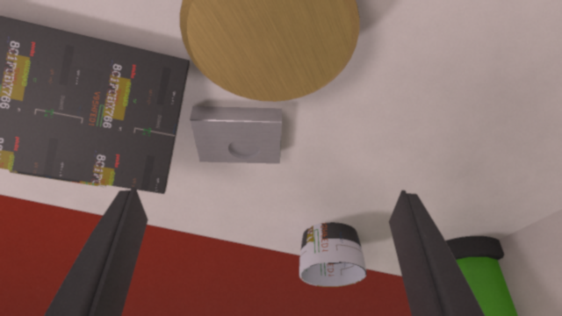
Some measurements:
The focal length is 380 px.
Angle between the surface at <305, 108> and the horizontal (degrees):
0
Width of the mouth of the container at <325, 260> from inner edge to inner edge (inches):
2.5
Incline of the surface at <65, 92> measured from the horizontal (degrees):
48
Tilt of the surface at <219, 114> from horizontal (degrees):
90
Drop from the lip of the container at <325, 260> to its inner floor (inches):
1.5
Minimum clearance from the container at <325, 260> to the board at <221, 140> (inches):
4.8
